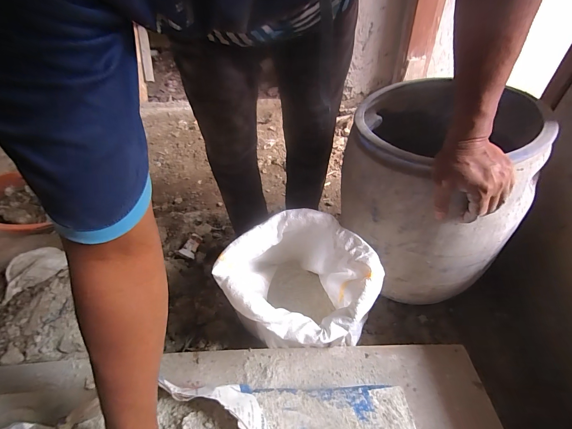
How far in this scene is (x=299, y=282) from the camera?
2.465 feet

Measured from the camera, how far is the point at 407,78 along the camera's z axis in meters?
1.25

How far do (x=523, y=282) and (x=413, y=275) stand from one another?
295mm

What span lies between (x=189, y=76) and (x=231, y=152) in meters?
0.17

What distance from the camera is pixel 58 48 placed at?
163 mm

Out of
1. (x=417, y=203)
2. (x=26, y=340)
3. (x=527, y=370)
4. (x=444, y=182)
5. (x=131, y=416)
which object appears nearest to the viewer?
(x=131, y=416)

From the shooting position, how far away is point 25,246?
40.72 inches

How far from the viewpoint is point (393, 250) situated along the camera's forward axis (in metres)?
0.57

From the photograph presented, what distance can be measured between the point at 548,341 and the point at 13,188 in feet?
5.77

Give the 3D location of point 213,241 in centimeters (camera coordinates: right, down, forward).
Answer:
(-26.0, 9.7, 97.0)

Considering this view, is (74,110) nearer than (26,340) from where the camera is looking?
Yes

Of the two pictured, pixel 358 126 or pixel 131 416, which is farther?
pixel 358 126

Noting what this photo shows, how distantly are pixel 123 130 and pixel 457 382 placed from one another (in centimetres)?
73.5

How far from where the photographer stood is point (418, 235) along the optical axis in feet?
1.67

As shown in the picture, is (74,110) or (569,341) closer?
(74,110)

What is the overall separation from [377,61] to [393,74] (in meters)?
0.10

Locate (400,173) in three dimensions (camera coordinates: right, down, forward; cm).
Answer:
(19.2, -6.9, 45.3)

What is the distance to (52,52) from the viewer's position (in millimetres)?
162

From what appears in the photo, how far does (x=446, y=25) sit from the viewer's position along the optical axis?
1174 millimetres

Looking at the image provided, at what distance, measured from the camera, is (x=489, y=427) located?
513 mm

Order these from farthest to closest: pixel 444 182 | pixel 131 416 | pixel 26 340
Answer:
1. pixel 26 340
2. pixel 444 182
3. pixel 131 416

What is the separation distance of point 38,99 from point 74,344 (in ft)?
2.55

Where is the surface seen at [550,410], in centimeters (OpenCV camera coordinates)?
(55.4, 41.2, 56.9)
